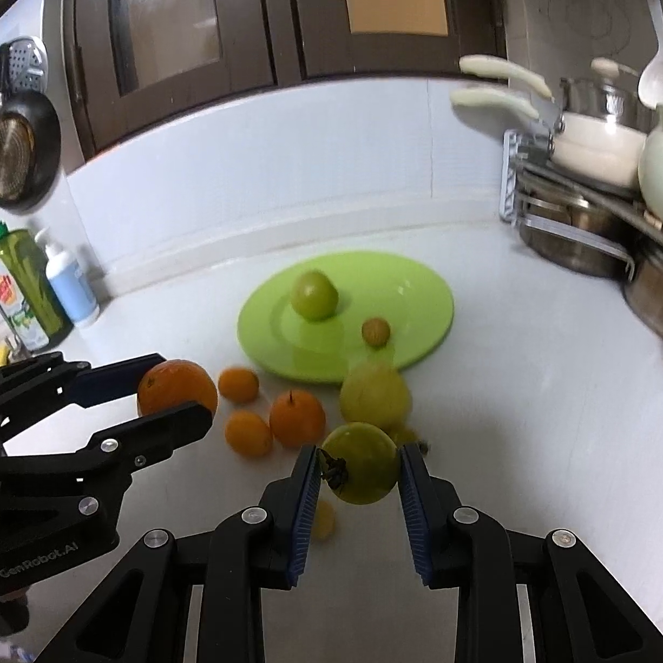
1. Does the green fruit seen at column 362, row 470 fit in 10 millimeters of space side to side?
no
